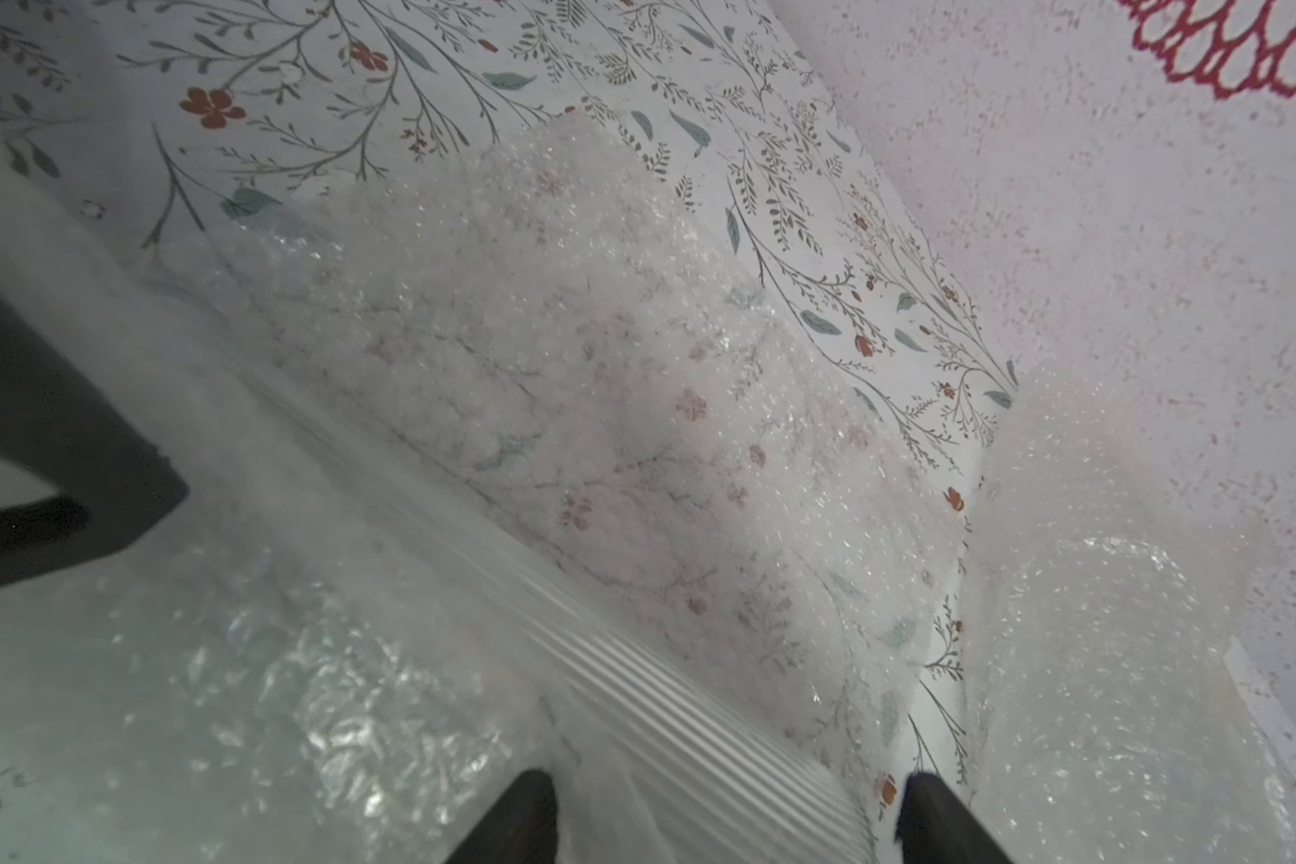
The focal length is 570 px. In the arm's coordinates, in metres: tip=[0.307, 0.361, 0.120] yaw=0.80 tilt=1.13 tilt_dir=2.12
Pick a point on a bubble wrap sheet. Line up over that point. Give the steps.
Bubble wrap sheet: at (510, 307)
Spot straight below the gripper: (567, 850)
Gap right in the image ≈ -0.059 m
Gap up in the image ≈ 0.185 m
Image right, in the arm's axes = (cos(yaw), sin(yaw)) = (cos(0.80), sin(0.80)) = (0.697, 0.717)
Image up, in the arm's axes = (-sin(yaw), cos(yaw)) = (-0.717, 0.697)
Move = gap right · image right + gap up · image up = -0.059 · (0.697, 0.717) + 0.185 · (-0.717, 0.697) = (-0.174, 0.087) m
Target = tip + move = (0.307, 0.361) + (-0.174, 0.087) = (0.133, 0.448) m
Length of the move = √((-0.174)² + 0.087²) = 0.195 m
Lined up before moving (within 0.02 m)? 0.195 ≥ 0.02, so no
